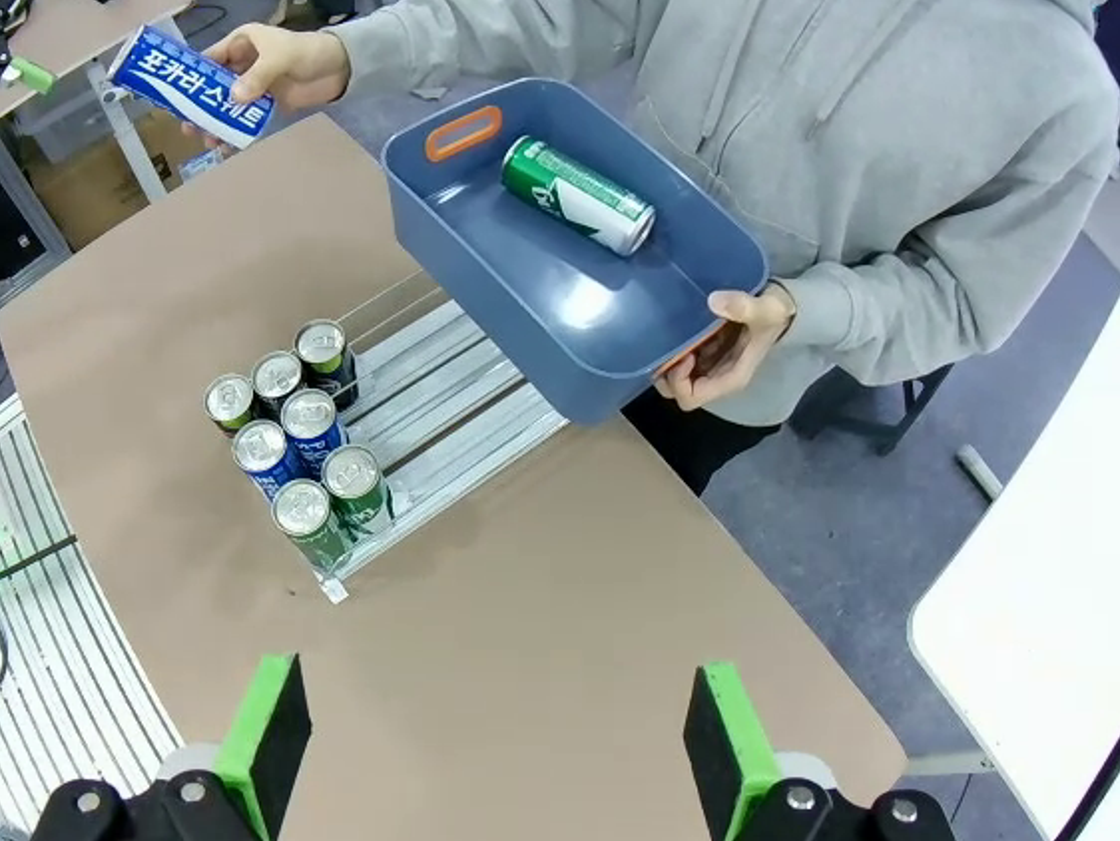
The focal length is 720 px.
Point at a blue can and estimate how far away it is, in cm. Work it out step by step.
Pixel: (311, 423)
Edges: (291, 443), (337, 420)
Span in the image = √((337 − 291)² + (443 − 420)²) = 51 px
Real span ≈ 4.7 cm
Distance from the camera = focal length × real span ÷ span in the image = 720 × 4.7 ÷ 51 = 66.4 cm
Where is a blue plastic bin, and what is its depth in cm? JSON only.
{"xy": [590, 319], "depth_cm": 59.3}
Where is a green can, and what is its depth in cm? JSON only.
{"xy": [602, 210], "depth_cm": 56.9}
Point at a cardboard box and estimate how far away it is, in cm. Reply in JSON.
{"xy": [90, 190], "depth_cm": 179.5}
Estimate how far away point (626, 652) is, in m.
0.703
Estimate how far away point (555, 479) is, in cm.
77.2
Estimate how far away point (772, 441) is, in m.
1.789
